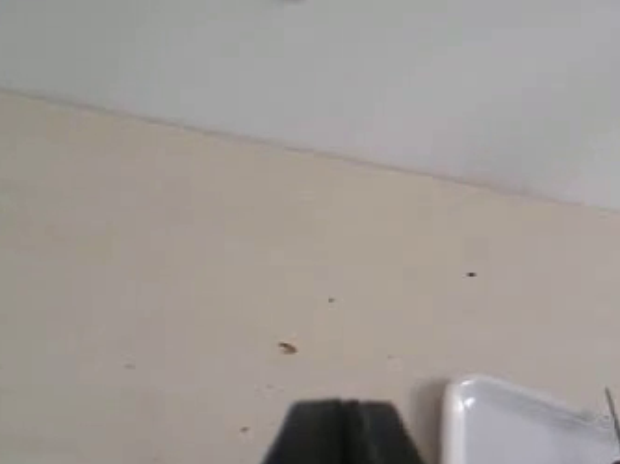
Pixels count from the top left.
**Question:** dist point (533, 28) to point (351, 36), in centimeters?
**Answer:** Best guess: 12.8 centimeters.

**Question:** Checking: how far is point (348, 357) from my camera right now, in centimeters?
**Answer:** The depth is 55.8 centimeters.

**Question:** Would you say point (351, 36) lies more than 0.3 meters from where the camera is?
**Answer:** yes

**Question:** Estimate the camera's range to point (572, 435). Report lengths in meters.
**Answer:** About 0.567 meters from the camera.

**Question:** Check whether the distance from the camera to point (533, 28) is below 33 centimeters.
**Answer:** no

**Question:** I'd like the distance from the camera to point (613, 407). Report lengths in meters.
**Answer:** Roughly 0.598 meters.

